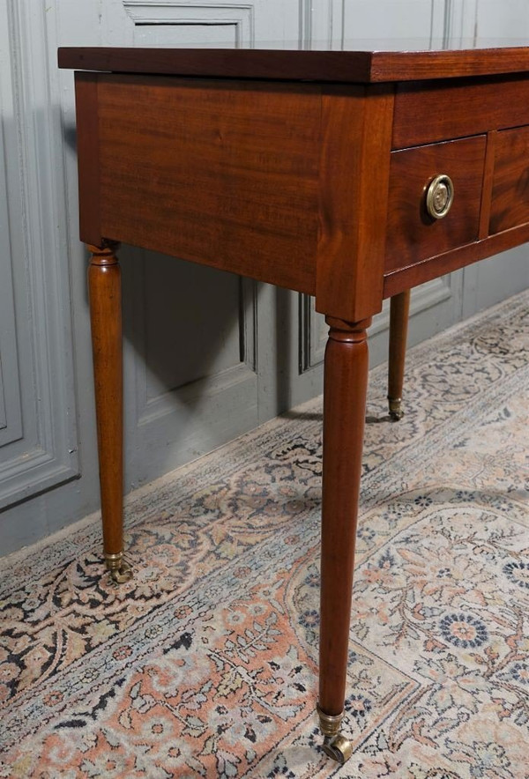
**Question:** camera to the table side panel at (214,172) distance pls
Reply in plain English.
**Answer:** 1.55 meters from the camera.

